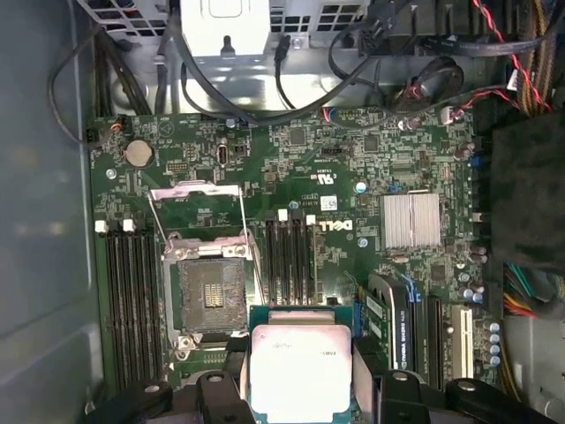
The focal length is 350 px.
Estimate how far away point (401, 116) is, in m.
0.28
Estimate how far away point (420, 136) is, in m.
0.28
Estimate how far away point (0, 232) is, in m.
0.18
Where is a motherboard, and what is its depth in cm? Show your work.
Location: (222, 218)
Edge pixels: (97, 254), (481, 248)
Size in pixels = √((481 − 97)² + (254 − 248)²) = 384 px
True size ≈ 30.6 cm
Depth = focal length × true size / size in pixels = 350 × 30.6 / 384 = 27.9 cm
